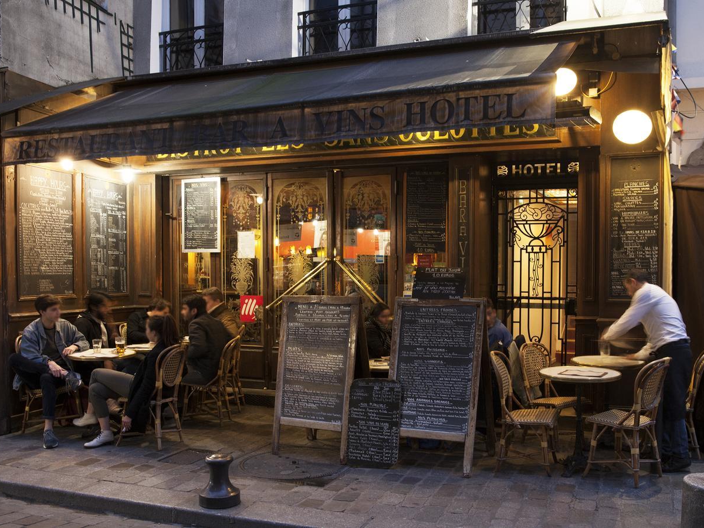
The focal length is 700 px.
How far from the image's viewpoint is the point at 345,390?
6.49 m

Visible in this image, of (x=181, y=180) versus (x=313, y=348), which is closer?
(x=313, y=348)

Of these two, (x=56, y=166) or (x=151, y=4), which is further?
(x=151, y=4)

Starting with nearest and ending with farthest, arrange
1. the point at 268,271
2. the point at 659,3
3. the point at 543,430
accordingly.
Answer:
1. the point at 543,430
2. the point at 659,3
3. the point at 268,271

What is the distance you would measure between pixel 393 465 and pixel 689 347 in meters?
2.83

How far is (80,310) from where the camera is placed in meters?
8.63

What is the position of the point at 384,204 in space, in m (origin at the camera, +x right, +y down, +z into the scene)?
(0.40, -0.74, 8.71)

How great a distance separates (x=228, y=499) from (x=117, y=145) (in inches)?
149

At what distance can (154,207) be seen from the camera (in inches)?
383

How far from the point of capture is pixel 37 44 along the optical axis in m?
9.25

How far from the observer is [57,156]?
727 centimetres

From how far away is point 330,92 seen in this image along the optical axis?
21.9 feet

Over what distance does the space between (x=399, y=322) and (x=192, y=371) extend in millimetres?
2676

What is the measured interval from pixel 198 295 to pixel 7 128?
2.77m

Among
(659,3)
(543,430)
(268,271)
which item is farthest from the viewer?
(268,271)

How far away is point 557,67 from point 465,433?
10.4 feet

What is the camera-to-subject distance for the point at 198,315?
25.9 ft

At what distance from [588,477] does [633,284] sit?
1.82 metres

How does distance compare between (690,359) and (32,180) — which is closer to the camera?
(690,359)

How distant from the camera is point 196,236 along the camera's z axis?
9.59 meters

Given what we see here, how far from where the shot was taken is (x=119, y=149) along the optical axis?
7082mm

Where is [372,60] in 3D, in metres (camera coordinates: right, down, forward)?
(0.23, -2.34, 8.05)

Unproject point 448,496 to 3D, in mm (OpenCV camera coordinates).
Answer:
(757, 1826, 5500)
